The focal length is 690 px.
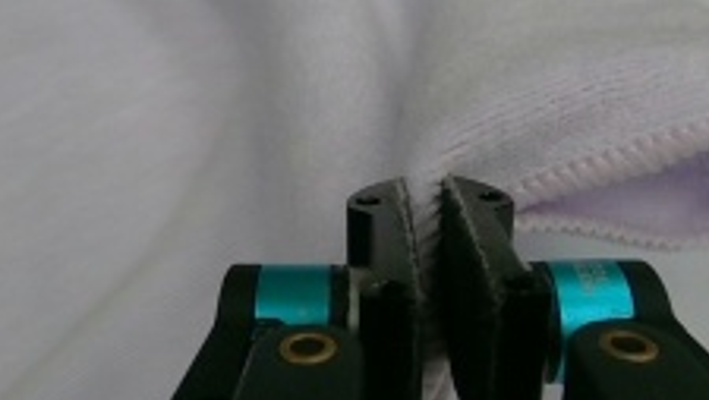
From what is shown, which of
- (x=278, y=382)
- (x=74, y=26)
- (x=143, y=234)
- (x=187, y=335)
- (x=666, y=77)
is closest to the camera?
(x=278, y=382)

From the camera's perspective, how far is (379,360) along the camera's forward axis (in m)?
0.081

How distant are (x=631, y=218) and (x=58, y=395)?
15.1 centimetres

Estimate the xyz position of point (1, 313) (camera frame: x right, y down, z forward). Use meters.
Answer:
(-0.101, 0.033, 0.195)

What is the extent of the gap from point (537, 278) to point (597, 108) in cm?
6.2

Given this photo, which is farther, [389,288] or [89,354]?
[89,354]

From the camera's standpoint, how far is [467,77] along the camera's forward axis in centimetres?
14.9

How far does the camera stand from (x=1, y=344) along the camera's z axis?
189 mm

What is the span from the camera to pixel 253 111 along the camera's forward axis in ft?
0.734

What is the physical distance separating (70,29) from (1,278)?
4.22 inches

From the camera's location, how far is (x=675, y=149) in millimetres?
125

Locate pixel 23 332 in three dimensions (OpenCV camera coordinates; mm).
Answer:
(-93, 37, 191)

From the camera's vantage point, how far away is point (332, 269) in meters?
0.087

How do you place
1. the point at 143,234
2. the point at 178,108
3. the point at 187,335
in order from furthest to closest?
the point at 178,108 > the point at 143,234 > the point at 187,335

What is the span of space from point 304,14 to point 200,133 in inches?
2.08

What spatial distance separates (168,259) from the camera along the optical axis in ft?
0.649

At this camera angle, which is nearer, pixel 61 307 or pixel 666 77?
pixel 666 77

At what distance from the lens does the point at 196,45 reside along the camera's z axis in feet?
0.810

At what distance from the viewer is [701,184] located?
0.163 m

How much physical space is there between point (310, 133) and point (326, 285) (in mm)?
105

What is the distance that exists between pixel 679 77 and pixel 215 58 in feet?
0.522

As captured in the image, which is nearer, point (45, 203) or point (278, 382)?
point (278, 382)

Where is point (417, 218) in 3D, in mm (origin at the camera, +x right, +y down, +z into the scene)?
(11, 3, 118)
